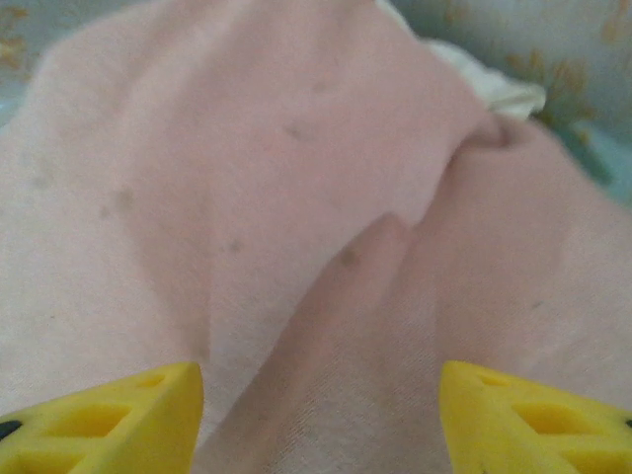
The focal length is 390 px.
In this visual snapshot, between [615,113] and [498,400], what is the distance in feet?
0.495

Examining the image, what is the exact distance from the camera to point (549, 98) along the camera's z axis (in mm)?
186

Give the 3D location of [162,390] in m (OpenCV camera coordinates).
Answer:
(-0.030, 0.030, 0.074)

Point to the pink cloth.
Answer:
(297, 197)

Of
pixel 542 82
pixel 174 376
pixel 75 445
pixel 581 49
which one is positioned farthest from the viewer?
pixel 542 82

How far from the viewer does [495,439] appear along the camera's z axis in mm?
66

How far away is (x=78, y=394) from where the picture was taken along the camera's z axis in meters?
0.073

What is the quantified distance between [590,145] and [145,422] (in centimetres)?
20.9

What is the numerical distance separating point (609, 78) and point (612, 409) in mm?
142

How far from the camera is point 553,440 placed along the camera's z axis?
5.8 cm

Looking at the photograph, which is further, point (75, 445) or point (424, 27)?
point (424, 27)

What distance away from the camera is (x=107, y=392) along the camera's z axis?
0.240 ft

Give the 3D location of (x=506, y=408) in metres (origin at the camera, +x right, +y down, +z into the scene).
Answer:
(0.033, 0.031, 0.067)

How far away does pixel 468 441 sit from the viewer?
3.01 inches

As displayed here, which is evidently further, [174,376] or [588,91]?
[588,91]

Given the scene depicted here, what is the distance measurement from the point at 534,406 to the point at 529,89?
154 mm

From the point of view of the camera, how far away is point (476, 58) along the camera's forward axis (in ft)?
0.711

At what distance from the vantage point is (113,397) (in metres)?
0.071
